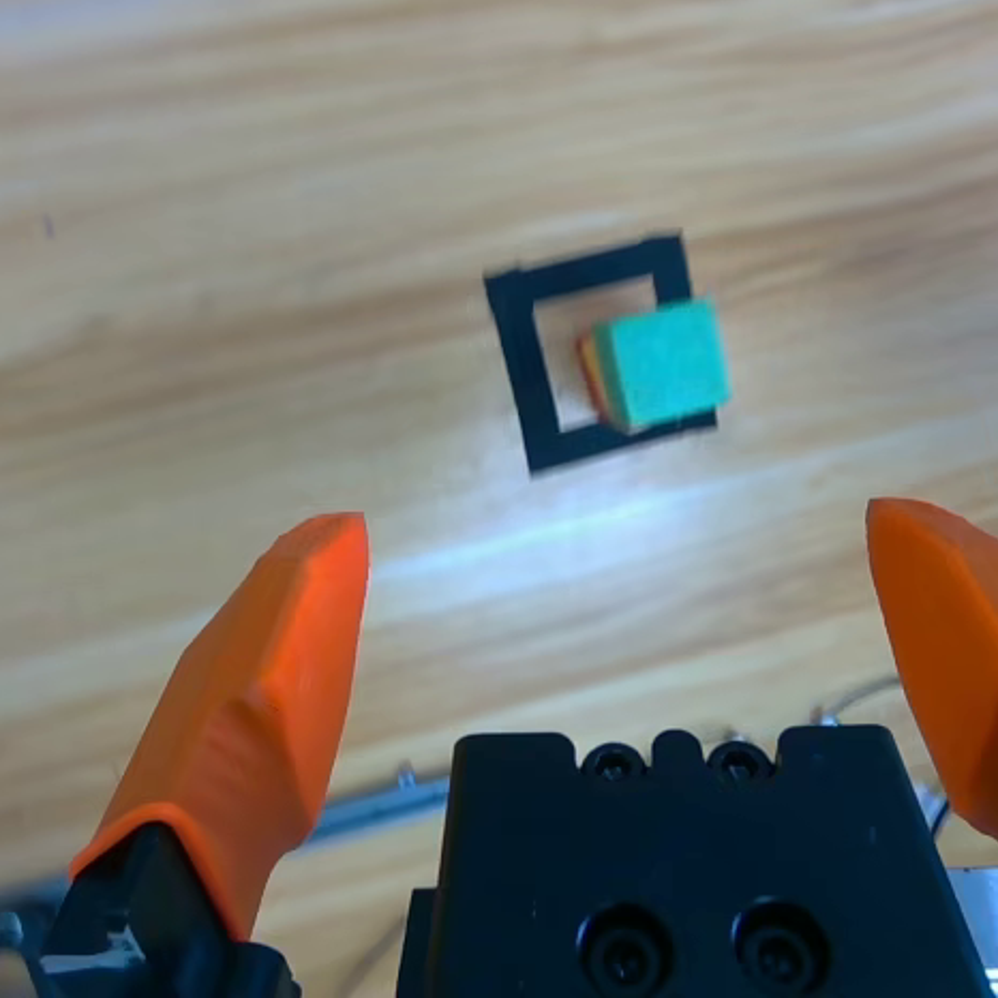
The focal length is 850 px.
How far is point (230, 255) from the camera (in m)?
0.397
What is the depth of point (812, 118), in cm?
42.3
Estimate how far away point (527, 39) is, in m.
0.399
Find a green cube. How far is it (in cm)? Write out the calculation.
Pixel: (662, 365)
Edges: (602, 380), (720, 350)
Apparent size = √((720 − 602)² + (380 − 350)²) = 122 px
Physical size ≈ 5.2 cm
Depth = focal length × physical size ÷ apparent size = 850 × 5.2 ÷ 122 = 36.2 cm
